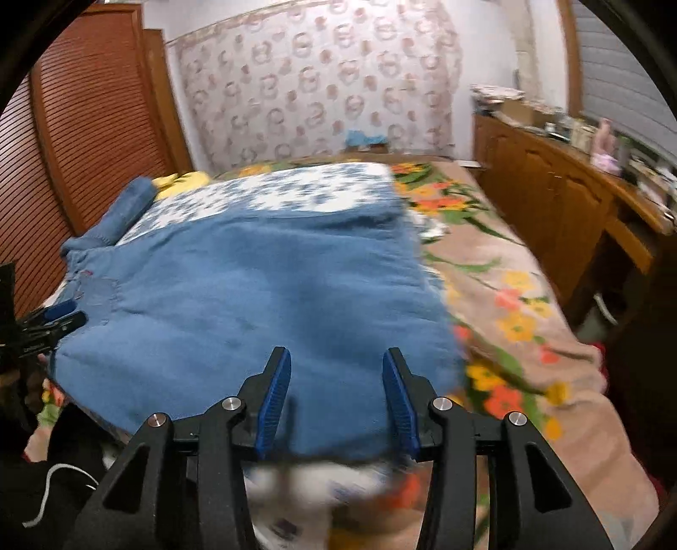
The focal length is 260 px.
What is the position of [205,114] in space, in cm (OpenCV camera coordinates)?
(-115.6, -150.7, 171.0)

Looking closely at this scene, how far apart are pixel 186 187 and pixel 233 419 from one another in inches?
53.54

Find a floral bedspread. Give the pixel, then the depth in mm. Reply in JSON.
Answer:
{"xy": [507, 296], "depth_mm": 499}

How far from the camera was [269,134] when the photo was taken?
1876mm

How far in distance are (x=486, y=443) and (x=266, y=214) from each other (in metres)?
0.312

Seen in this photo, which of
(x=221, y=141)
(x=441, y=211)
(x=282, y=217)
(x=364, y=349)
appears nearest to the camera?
(x=364, y=349)

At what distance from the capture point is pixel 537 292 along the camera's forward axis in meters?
0.492

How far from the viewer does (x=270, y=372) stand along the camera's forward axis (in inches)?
3.86

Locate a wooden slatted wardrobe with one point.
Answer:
[93,126]

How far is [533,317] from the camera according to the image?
442 mm

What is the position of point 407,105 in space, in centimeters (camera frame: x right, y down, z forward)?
(52.7, -141.6, 163.9)

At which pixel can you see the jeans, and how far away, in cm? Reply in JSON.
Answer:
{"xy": [253, 288], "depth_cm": 22.2}

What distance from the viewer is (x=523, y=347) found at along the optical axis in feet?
1.301

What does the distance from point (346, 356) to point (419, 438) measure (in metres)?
0.102

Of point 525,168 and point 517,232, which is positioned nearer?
point 525,168

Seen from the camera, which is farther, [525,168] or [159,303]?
[525,168]

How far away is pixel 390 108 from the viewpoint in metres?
1.677

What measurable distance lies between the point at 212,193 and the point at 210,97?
202.4cm

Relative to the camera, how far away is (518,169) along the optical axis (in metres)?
1.183

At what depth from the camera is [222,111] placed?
1.709 metres
